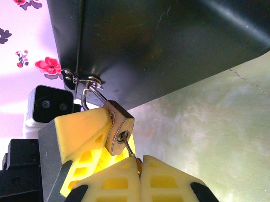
**Question:** For the spot at (34, 113) and the padlock at (118, 126), whose distance to the camera is larger?
**Answer:** the spot at (34, 113)

**Question:** For the spot at (69, 13) and the spot at (241, 161), whose distance to the camera is larger?
**Answer:** the spot at (241, 161)

**Question:** For the spot at (166, 132) and the spot at (210, 138), whose distance to the camera is larger?
**Answer:** the spot at (166, 132)

**Question:** how far apart the spot at (228, 103) and the padlock at (118, 126)
[centimeters] Roughly is fine.
**Answer:** Roughly 9 centimeters in a straight line.

**Question:** Please tell me the depth of the spot at (107, 120) as seen from the camera. [centimeters] Roughly is fine.
**Answer:** 11 centimeters, roughly.

